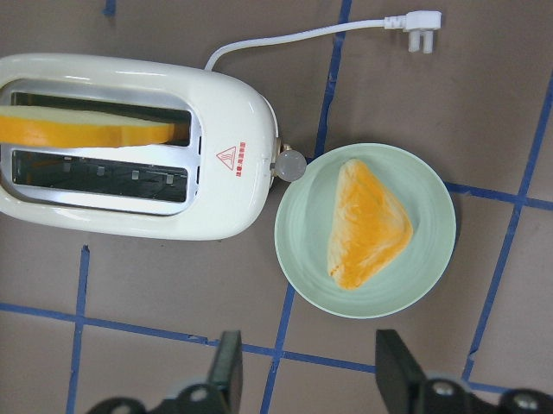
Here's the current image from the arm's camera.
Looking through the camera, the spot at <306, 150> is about 44.3 cm away.
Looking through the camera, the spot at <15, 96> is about 27.8 cm away.
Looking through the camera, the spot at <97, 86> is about 27.8 cm away.
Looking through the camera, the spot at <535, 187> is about 44.9 cm away.
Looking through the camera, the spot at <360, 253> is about 41.8 cm away.
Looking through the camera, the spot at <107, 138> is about 23.4 cm away.
